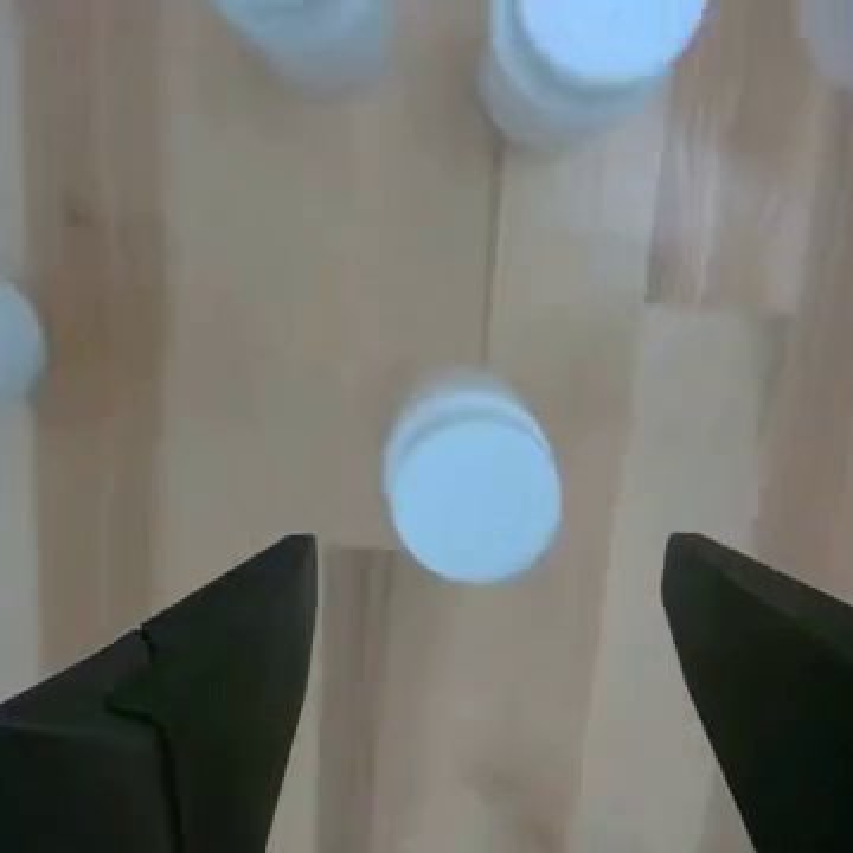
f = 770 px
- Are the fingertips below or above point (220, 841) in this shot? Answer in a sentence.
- The fingertips appear above point (220, 841) in the shot.
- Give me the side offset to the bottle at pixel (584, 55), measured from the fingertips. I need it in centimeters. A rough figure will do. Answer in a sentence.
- The left/right gap between the gripper fingers and the bottle at pixel (584, 55) measures 2 cm to the right.
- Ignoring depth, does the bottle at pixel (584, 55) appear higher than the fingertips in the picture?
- Yes.
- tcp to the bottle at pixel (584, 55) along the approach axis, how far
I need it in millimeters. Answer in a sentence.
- The forward offset of the bottle at pixel (584, 55) from the gripper's fingertips along the gripper's pointing direction is 60 mm.
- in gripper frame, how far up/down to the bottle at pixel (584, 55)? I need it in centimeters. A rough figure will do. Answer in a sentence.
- In gripper coordinates, the vertical correction needed to align with the bottle at pixel (584, 55) is 7 cm up.
